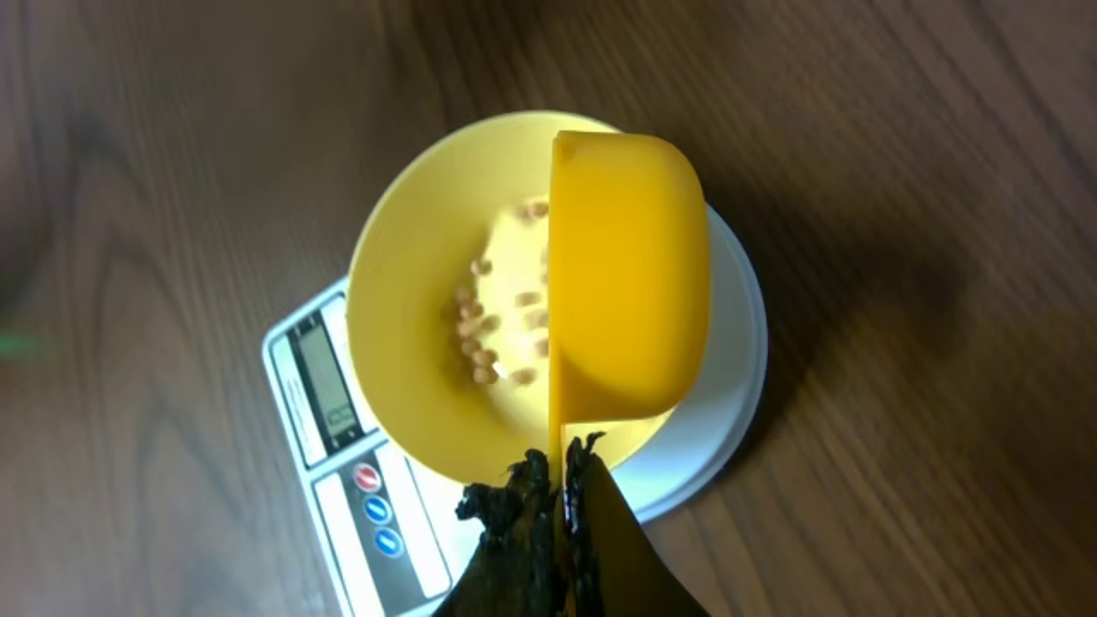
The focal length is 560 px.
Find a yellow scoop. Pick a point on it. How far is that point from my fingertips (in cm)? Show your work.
Where the fingertips would meet: pixel (542, 509), depth ≈ 9.5 cm
Yellow scoop: pixel (629, 276), depth ≈ 10.2 cm
Forward = object depth - fingertip depth = 10.2 - 9.5 = 0.7 cm
Right of the fingertips ≈ 1.6 cm
Down from the fingertips ≈ -4.0 cm
Straight-line distance = sqrt(forward^2 + right^2 + down^2) = sqrt(0.7^2 + 1.6^2 + (-4.0)^2) = 4.4 cm
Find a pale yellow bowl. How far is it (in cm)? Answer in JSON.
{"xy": [482, 170], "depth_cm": 19.9}
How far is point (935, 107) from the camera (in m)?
0.220
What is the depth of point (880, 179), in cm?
22.2
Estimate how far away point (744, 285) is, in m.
0.195
